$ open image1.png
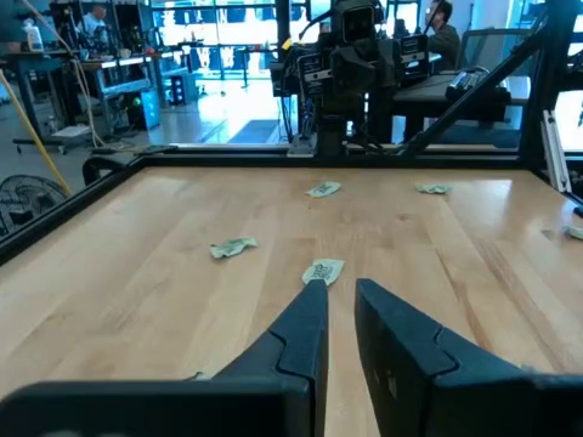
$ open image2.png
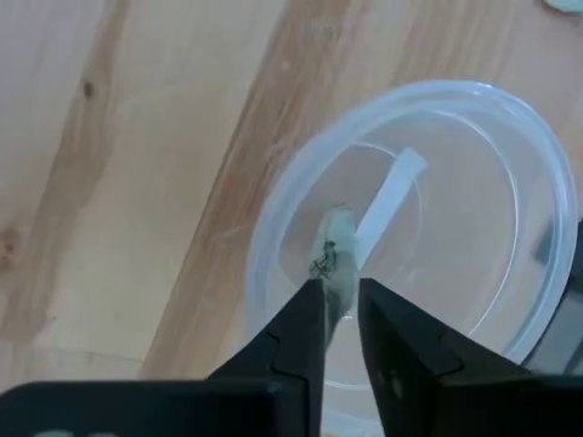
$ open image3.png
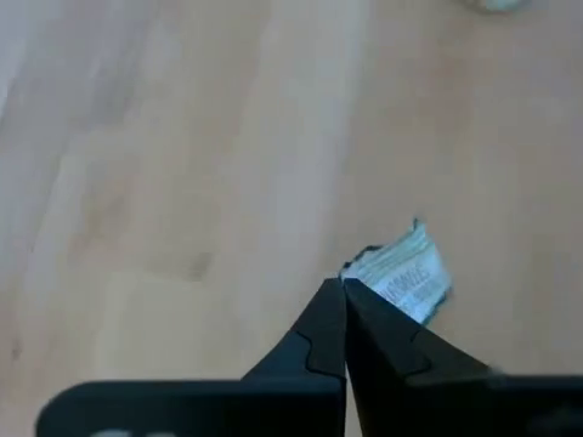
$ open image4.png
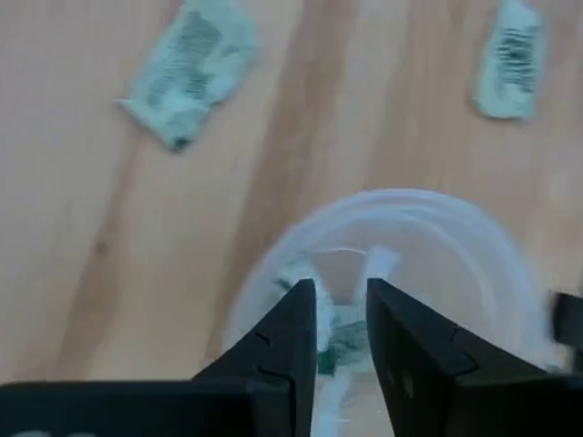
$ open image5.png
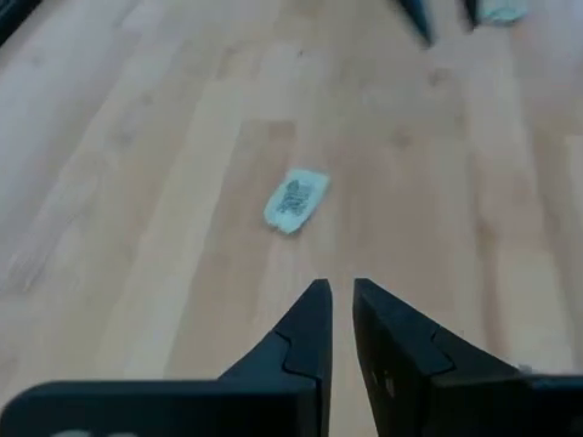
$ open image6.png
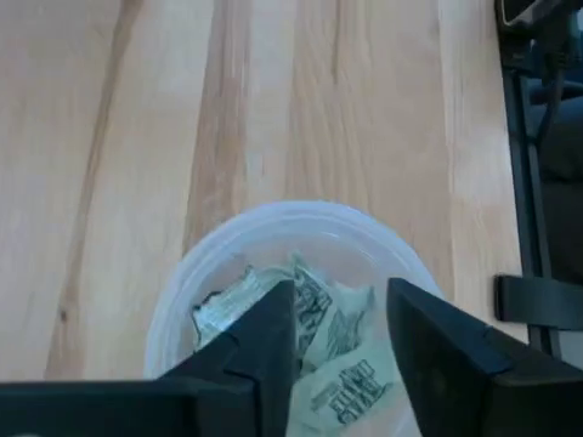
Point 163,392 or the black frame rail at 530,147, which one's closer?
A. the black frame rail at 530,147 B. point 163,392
B.
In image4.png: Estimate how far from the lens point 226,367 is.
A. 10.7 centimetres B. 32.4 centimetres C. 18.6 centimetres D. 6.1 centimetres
D.
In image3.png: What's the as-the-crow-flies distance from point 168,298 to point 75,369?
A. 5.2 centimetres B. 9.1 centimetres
A.
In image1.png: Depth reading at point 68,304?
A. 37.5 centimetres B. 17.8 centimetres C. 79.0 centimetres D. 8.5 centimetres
A.
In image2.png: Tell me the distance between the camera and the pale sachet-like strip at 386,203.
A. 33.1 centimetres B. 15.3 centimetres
B.
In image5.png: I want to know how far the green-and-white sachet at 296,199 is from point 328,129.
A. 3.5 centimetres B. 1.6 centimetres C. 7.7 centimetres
C.
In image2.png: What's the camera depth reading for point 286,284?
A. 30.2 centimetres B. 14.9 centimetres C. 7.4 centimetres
B.
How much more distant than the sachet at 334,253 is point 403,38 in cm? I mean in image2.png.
2.4 centimetres.
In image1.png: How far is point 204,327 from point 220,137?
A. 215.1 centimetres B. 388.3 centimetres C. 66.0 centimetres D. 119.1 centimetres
B.
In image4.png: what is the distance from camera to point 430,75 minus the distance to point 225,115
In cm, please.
2.5 centimetres.
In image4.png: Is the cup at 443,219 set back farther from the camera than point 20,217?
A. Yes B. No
A.
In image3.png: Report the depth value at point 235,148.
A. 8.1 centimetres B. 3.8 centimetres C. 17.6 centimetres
C.
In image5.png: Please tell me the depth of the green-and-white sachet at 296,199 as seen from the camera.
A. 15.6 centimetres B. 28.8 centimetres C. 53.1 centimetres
B.
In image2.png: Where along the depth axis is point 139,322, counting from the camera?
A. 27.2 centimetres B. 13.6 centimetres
B.
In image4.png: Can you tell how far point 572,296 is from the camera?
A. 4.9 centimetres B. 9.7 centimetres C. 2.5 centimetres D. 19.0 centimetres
D.
